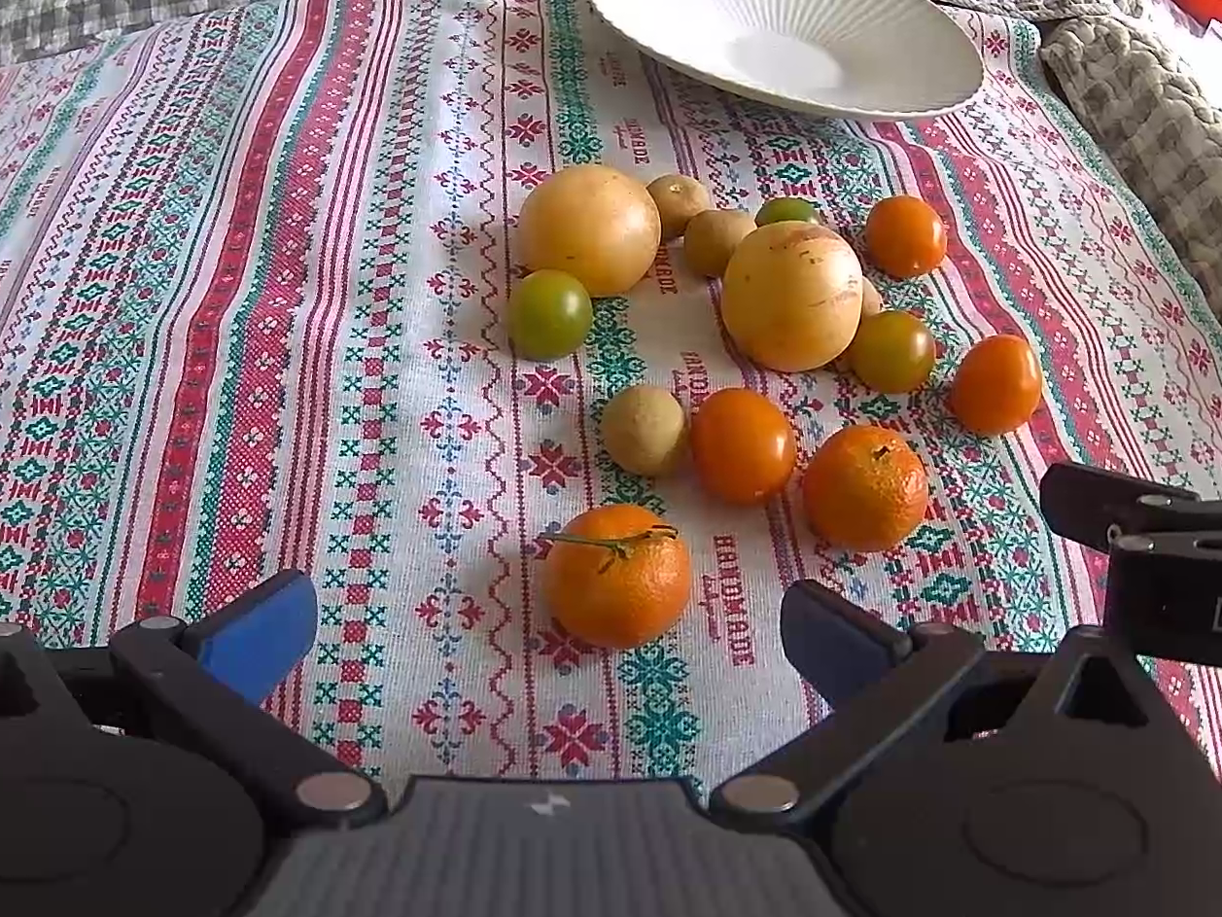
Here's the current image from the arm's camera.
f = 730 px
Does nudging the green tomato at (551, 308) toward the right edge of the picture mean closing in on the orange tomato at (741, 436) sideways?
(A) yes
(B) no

(A) yes

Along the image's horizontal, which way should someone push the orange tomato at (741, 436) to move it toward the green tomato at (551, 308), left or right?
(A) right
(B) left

(B) left

